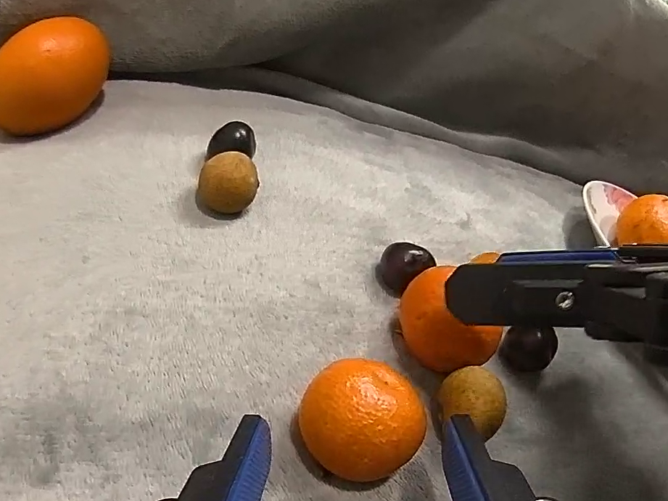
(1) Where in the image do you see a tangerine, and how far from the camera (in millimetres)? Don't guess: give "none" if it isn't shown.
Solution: (364, 418), 115 mm
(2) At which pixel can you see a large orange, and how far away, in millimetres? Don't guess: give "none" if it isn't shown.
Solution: (45, 75), 156 mm
